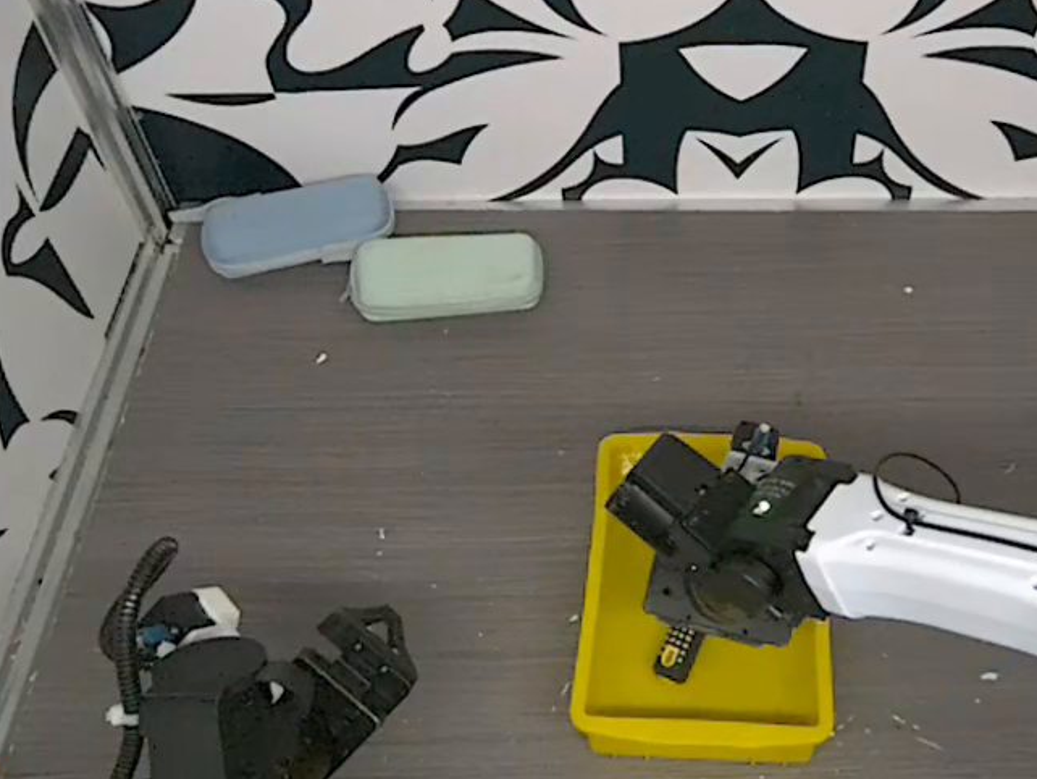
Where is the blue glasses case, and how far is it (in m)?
(270, 228), 1.190 m
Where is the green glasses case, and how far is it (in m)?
(414, 275), 1.143 m
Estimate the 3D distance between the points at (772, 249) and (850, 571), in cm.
63.7
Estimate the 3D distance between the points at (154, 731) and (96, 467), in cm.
55.3
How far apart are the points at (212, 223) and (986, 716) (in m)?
0.834
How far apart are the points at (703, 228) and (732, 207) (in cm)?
4.3
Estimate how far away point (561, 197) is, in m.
1.273
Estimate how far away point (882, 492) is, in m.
0.641
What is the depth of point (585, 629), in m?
0.867
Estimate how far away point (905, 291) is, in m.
1.169
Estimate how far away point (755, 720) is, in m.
0.823
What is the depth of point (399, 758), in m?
0.887
